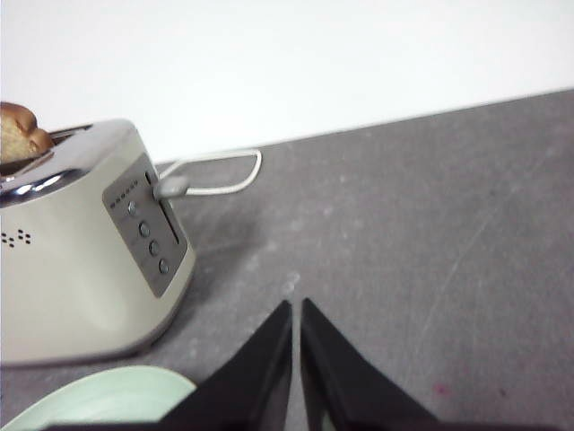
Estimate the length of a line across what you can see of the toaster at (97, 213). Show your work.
Real size: about 20.9 cm
Edge pixels: (97, 122), (97, 357)
Size in pixels = 357 - 122 = 235 px
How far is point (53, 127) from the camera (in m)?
0.82
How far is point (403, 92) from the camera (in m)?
0.70
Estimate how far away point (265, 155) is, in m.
0.73
